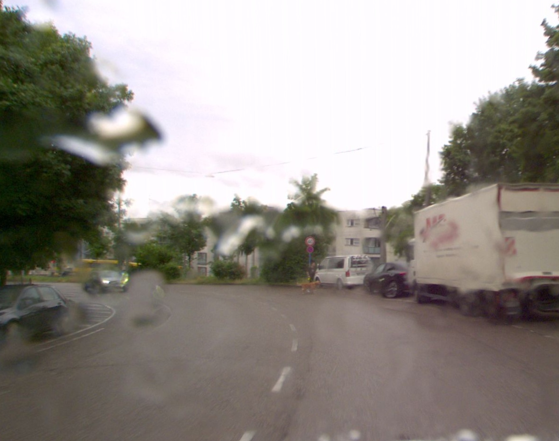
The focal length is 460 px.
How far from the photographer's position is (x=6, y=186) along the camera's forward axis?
17.5 meters

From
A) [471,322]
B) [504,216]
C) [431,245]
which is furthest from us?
[431,245]

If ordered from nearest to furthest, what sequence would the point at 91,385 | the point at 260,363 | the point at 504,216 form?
1. the point at 91,385
2. the point at 260,363
3. the point at 504,216

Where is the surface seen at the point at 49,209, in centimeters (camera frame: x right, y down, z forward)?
(-746, -23, 1887)

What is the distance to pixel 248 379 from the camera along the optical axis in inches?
264

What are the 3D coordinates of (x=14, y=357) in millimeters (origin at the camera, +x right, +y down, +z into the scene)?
(-5094, 2821, 10950)

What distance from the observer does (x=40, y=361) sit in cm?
1016

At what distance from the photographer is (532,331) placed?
8660mm

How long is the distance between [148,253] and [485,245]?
4397 centimetres

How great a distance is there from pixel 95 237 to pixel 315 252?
504 inches

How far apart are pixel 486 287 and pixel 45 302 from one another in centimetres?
1157

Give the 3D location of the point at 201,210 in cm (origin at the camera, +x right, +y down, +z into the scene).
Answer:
(-647, -75, 4593)

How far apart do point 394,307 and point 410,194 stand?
36.7m

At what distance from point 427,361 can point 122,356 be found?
19.4ft

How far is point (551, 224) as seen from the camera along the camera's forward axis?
9.98 meters

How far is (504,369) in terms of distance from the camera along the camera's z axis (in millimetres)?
5753

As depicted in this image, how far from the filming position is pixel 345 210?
6727cm

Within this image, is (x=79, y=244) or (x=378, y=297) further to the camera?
(x=79, y=244)

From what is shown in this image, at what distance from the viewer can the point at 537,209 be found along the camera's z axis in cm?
997

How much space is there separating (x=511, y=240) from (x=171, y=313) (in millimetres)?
13985

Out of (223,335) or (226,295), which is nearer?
(223,335)

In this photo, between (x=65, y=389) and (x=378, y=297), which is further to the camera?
(x=378, y=297)

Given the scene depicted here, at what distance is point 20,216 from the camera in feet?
68.2
